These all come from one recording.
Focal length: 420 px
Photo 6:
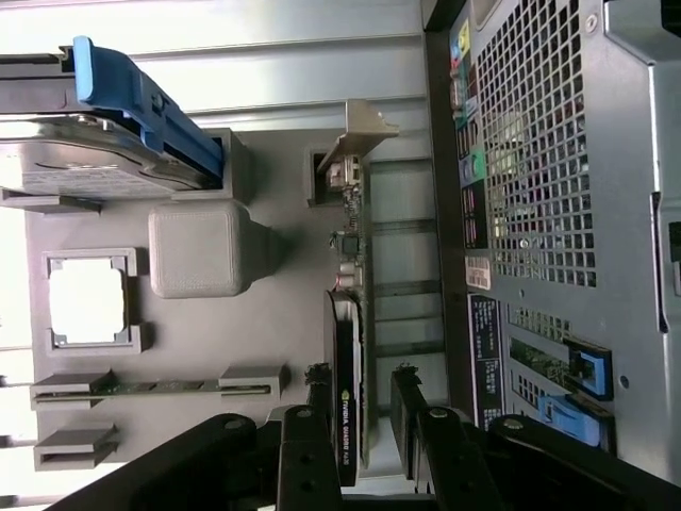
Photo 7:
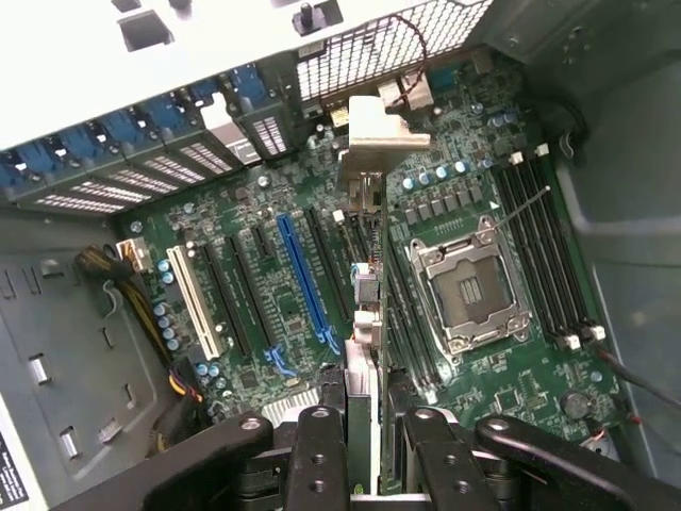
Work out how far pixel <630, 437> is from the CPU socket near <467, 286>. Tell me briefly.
I get 7.3 in.
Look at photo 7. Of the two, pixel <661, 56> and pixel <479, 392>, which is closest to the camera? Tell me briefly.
It looks like pixel <661, 56> is nearer.
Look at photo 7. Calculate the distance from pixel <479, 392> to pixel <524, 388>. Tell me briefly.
Just about 1.4 in.
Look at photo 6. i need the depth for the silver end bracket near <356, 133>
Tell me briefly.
Roughly 5.7 in.
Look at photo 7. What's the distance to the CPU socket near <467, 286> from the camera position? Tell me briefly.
Depth: 12.4 in.
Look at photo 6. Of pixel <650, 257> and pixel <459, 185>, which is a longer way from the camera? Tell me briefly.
I think pixel <459, 185>.
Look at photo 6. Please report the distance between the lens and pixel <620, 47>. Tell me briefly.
Approximately 4.4 in.
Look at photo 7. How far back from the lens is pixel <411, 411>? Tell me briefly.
Approximately 4.5 in.
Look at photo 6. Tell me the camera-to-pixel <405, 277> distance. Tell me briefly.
Somewhere near 10.6 in.
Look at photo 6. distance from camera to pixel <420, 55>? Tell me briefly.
Roughly 10.4 in from the viewpoint.
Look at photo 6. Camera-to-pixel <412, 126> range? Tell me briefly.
It's 10.5 in away.
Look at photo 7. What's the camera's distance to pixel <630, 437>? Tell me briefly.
13.1 in from the camera.
